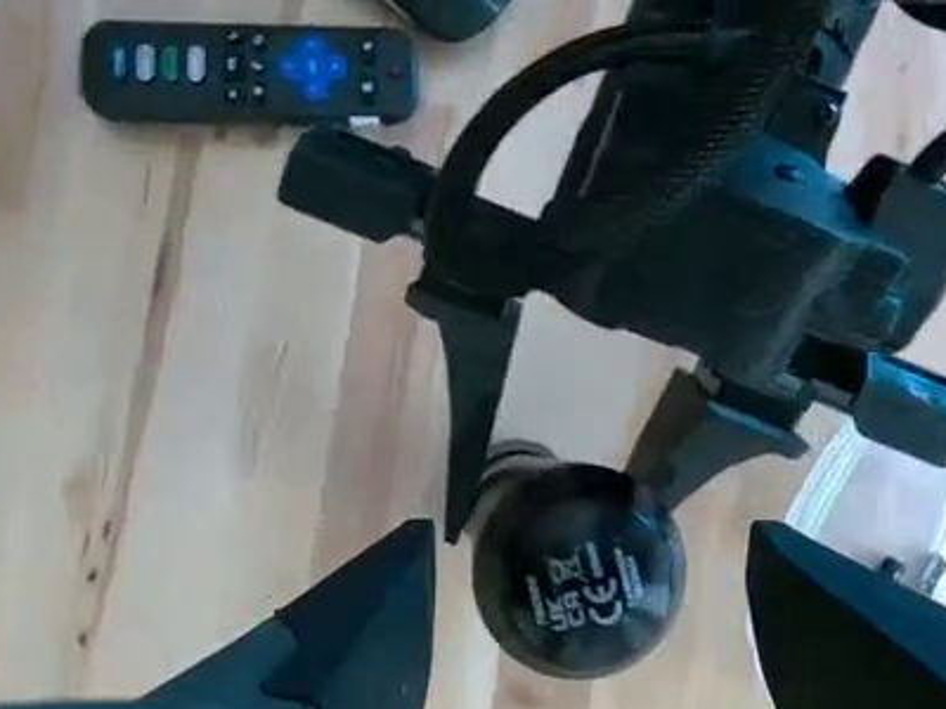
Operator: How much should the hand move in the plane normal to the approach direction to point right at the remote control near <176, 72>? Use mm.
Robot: left by 167 and up by 85
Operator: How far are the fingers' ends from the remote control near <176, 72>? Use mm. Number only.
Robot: 327
